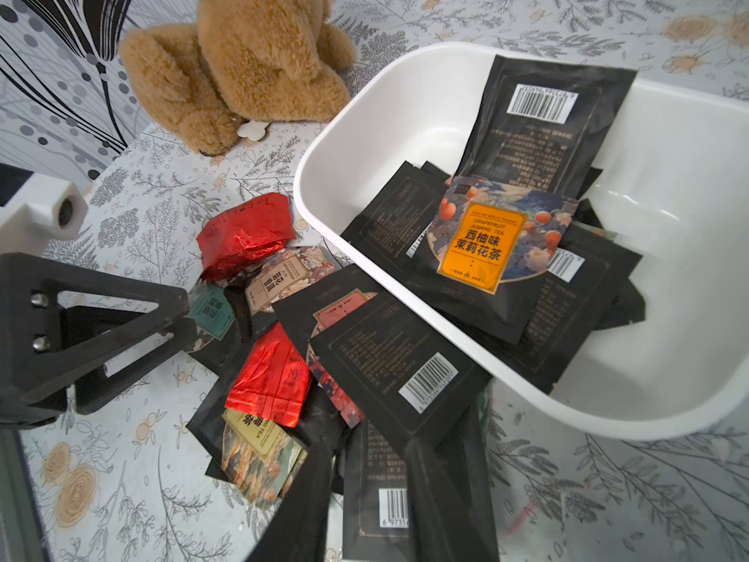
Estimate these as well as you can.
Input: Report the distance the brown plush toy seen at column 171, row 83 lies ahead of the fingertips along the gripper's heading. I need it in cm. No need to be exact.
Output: 28cm.
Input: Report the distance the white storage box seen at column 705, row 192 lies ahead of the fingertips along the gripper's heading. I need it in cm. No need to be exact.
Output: 11cm.
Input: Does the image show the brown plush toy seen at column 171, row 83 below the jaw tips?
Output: No.
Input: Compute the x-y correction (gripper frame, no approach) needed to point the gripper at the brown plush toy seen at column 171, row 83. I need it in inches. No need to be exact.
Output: Left: 7in and up: 4in.
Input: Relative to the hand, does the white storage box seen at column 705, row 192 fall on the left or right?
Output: Right.
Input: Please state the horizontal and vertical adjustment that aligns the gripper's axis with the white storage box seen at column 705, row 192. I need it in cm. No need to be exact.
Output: Right: 18cm and up: 5cm.
